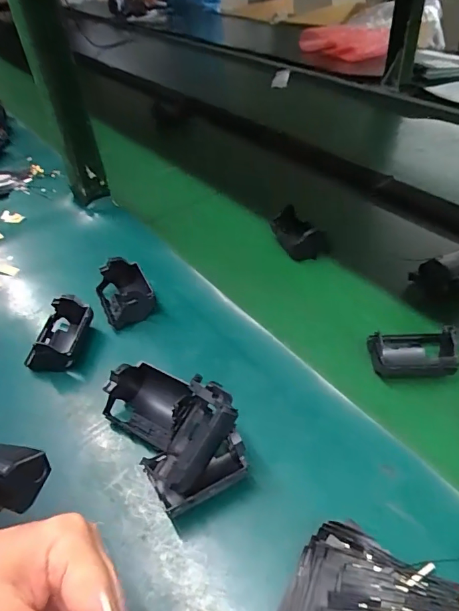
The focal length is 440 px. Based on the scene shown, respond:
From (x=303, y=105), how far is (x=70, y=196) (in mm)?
676

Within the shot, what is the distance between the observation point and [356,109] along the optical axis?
1.00 m

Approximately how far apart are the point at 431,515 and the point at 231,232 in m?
0.42

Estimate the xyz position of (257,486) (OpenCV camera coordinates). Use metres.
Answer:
(0.021, 0.133, 0.326)

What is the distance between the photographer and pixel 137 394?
392mm

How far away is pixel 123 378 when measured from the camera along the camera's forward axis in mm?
396

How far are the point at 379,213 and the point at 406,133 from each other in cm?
32.2

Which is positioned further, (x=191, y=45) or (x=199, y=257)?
(x=191, y=45)

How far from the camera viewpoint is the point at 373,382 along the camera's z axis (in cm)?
40.9

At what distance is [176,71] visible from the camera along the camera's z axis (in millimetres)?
1367

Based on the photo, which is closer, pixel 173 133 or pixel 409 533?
pixel 409 533

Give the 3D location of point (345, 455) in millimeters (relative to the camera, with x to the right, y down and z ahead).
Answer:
(87, 113, 334)

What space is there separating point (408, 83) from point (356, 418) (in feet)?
2.72

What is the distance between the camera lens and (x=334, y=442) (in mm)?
343

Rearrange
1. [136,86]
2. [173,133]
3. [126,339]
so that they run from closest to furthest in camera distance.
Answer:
1. [126,339]
2. [173,133]
3. [136,86]

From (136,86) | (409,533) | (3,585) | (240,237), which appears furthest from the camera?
(136,86)

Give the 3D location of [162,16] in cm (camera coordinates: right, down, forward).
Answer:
(-25.2, -108.3, 166.4)

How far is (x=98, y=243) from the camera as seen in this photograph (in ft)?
1.88

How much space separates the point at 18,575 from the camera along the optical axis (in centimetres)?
19.9

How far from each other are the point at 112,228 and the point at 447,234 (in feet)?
1.43

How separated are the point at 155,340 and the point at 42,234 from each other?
27.0 cm

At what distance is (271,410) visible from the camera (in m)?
0.37
